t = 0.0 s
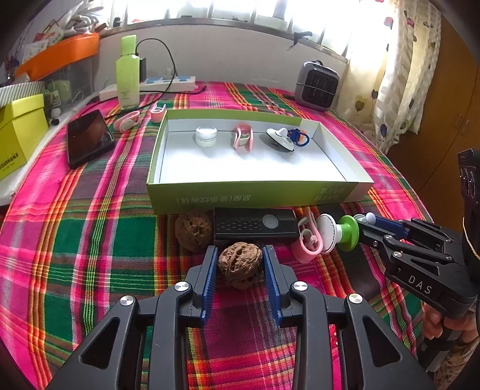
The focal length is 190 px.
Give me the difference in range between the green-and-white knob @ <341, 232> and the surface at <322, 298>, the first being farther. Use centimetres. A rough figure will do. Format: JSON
{"value_cm": 7}
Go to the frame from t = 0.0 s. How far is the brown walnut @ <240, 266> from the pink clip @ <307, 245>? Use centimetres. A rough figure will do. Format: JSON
{"value_cm": 7}
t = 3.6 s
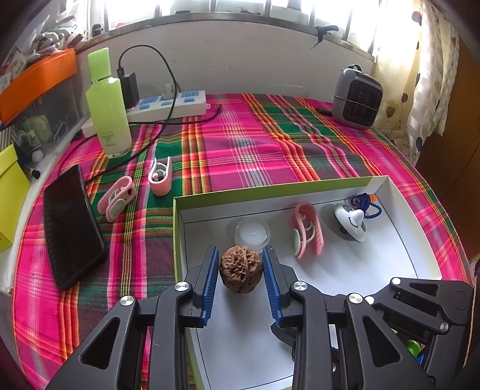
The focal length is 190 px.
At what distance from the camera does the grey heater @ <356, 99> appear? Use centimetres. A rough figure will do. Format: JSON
{"value_cm": 28}
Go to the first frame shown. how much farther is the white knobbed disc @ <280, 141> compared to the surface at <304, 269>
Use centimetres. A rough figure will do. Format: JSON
{"value_cm": 9}
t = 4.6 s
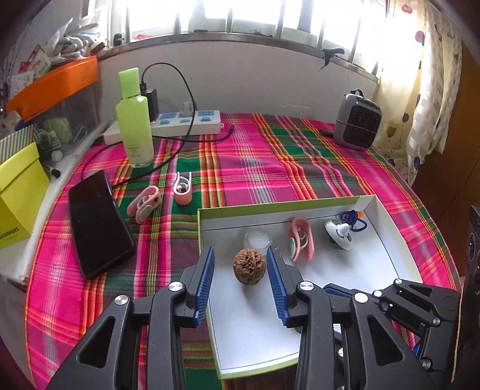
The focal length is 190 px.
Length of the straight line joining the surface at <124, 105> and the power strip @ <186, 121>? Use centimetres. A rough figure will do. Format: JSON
{"value_cm": 15}
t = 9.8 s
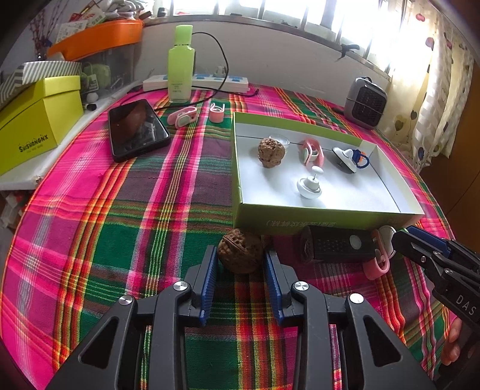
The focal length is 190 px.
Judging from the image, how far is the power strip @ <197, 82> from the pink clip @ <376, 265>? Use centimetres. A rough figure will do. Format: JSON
{"value_cm": 45}
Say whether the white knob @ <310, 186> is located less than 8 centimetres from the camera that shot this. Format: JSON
{"value": false}
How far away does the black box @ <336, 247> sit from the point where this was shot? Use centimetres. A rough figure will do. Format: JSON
{"value_cm": 12}
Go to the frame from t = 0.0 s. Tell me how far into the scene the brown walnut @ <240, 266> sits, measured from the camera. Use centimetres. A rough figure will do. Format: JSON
{"value_cm": 10}
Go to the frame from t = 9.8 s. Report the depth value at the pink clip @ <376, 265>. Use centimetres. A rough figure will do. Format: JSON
{"value_cm": 12}
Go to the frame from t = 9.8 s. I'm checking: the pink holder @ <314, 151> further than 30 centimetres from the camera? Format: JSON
{"value": false}
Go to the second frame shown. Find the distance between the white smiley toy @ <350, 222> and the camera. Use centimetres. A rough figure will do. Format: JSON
{"value_cm": 14}
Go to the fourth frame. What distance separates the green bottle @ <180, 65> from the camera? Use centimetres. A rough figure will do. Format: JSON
{"value_cm": 24}
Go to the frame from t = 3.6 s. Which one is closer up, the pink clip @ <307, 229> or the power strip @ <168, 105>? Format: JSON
{"value": "pink clip"}
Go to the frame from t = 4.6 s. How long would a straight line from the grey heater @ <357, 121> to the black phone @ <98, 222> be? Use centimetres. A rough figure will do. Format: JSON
{"value_cm": 50}
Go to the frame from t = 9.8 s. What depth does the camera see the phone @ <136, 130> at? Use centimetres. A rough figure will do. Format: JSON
{"value_cm": 20}
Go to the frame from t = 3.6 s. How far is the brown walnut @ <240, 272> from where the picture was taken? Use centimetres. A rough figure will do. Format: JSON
{"value_cm": 11}
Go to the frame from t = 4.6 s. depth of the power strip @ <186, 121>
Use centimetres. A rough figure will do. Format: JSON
{"value_cm": 32}
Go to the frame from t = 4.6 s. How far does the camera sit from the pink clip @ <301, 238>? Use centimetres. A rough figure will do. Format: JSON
{"value_cm": 18}
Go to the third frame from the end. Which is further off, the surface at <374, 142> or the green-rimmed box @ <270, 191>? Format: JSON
{"value": "surface at <374, 142>"}
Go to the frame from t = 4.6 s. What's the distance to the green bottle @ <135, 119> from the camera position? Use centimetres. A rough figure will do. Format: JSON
{"value_cm": 21}
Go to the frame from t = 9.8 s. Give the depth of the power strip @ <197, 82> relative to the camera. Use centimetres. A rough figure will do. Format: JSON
{"value_cm": 34}
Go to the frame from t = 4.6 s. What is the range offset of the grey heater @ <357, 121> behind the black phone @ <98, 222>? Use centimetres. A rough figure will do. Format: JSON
{"value_cm": 15}
